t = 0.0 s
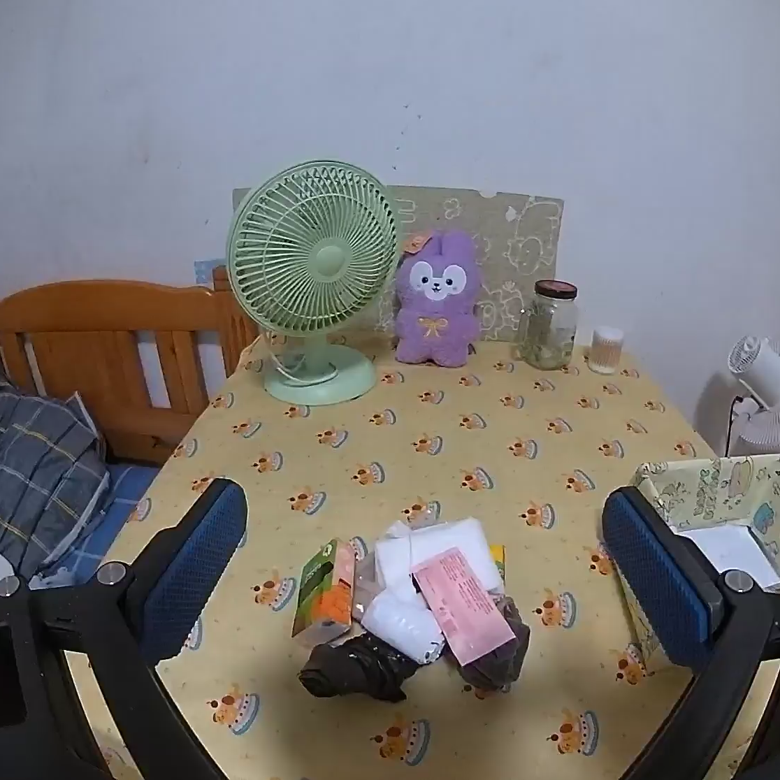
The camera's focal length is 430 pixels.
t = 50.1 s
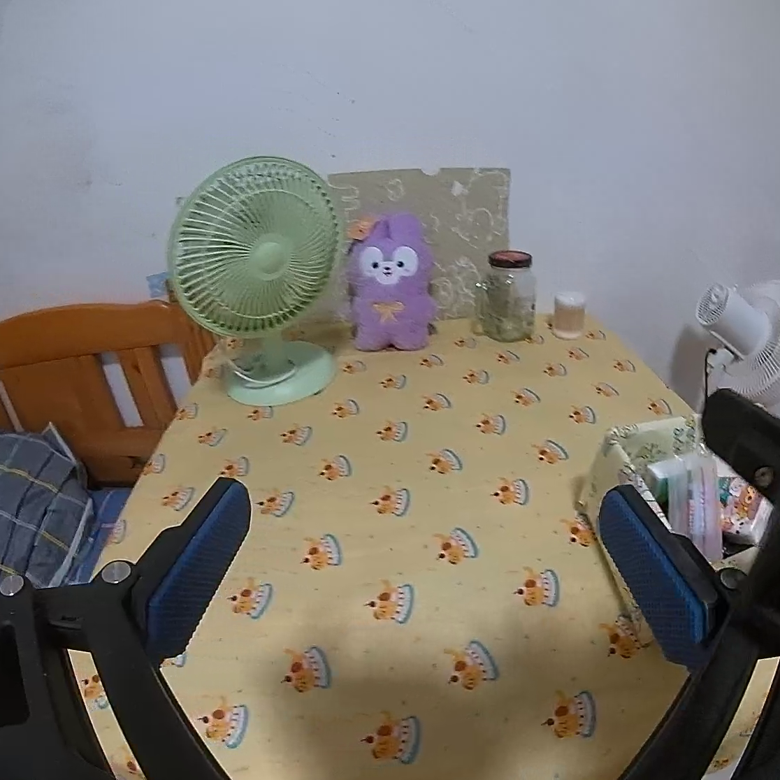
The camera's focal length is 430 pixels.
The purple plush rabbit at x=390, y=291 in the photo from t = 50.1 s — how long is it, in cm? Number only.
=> 22.3
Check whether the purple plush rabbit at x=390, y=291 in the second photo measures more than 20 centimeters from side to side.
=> no
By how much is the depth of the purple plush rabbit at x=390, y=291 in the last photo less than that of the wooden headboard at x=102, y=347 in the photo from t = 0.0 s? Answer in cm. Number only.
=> 10.7
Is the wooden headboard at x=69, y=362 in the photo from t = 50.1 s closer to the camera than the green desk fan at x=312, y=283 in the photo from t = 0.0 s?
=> no
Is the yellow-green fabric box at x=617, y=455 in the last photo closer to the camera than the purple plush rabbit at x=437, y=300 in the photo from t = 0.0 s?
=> yes
